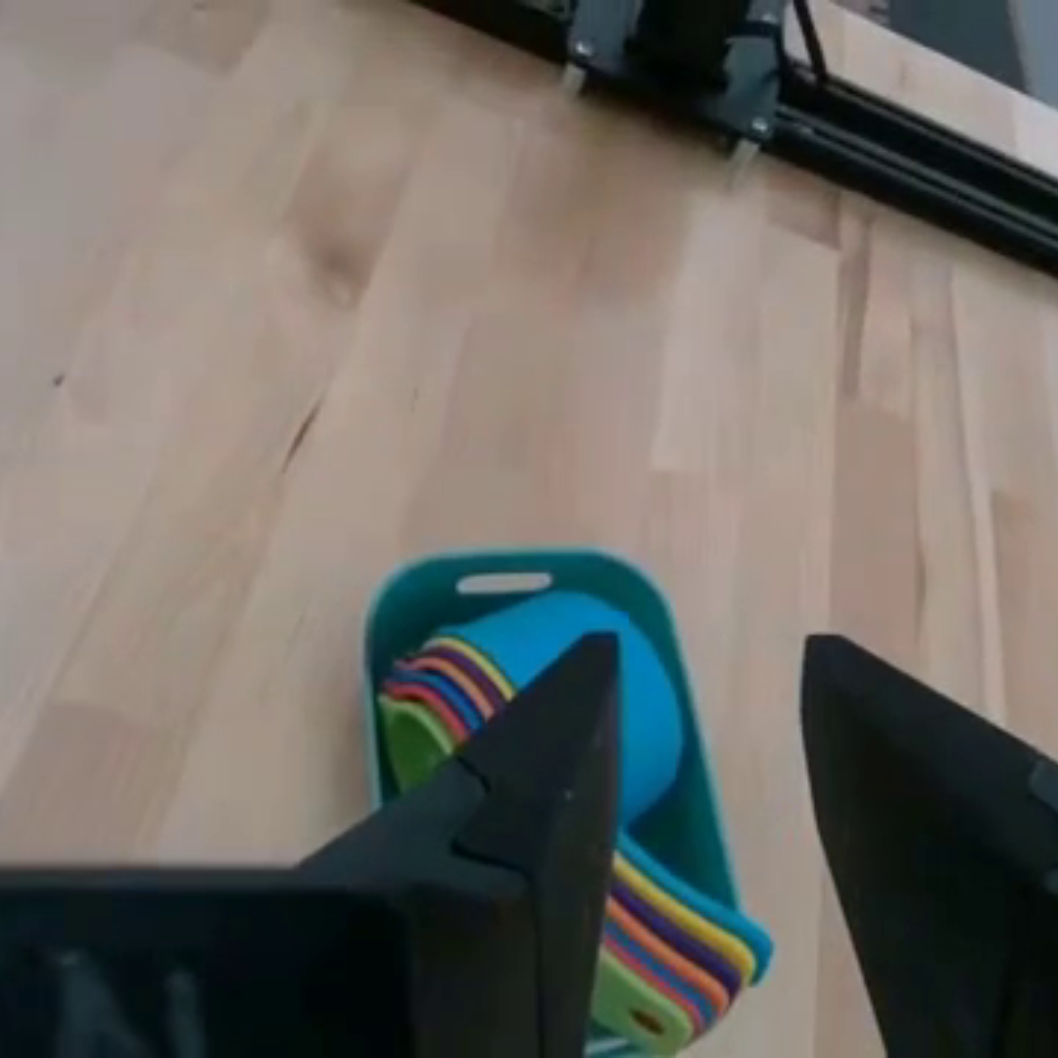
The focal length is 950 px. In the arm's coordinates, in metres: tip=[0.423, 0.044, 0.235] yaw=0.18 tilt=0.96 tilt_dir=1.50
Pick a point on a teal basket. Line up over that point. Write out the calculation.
Teal basket: pixel (448, 589)
Where the gripper would land: (409, 960)
Error right in the picture ≈ -0.008 m (measured in the arm's xy plane; from this camera angle, the point appears right of the landing spot)
Error up in the picture ≈ 0.109 m
Picture right, in the arm's axes = (cos(yaw), sin(yaw)) = (cos(0.18), sin(0.18)) = (0.984, 0.179)
Picture up, in the arm's axes = (-sin(yaw), cos(yaw)) = (-0.179, 0.984)
Move = error right * picture right + error up * picture up = -0.008 * (0.984, 0.179) + 0.109 * (-0.179, 0.984) = (-0.027, 0.106) m
Target = tip + move = (0.423, 0.044) + (-0.027, 0.106) = (0.396, 0.150) m
Length of the move = sqrt((-0.027)^2 + 0.106^2) = 0.109 m
Lined up before the move (within 0.02 m)? 0.109 >= 0.02, so no
